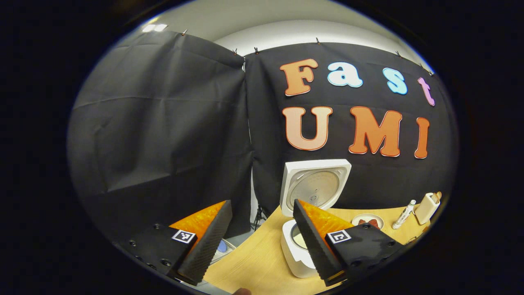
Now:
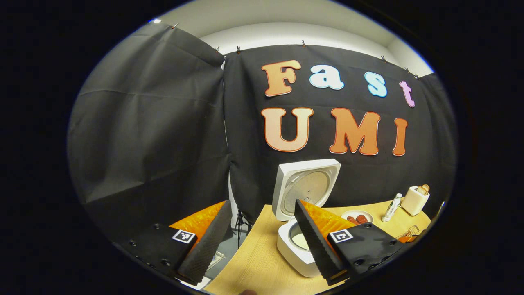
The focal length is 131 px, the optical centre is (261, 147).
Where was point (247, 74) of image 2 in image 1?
[266, 74]
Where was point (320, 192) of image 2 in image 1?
[329, 192]
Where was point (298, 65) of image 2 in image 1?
[315, 64]
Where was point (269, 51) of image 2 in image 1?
[285, 50]
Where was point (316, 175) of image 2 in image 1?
[323, 175]
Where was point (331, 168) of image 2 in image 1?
[340, 168]
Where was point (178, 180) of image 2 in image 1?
[202, 173]
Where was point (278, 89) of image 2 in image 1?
[297, 89]
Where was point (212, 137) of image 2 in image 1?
[236, 136]
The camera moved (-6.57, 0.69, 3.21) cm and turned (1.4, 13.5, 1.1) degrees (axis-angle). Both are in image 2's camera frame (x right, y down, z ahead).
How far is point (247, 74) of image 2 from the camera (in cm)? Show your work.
Same point in image 1: (266, 74)
Lens distortion: too large to triangulate
Estimated depth: about 86.2 cm
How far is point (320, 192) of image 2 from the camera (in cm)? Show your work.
Same point in image 1: (329, 192)
Lens distortion: too large to triangulate
Estimated depth: about 42.5 cm
